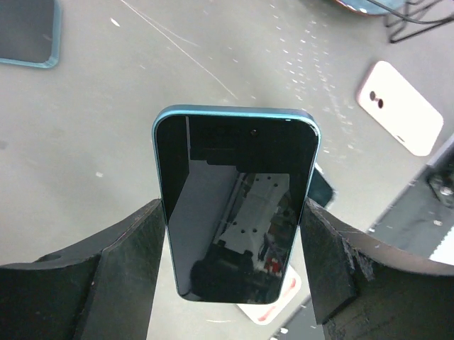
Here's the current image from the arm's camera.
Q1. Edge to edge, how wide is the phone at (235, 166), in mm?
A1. Something like 69 mm.

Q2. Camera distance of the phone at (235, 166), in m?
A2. The depth is 0.124 m.

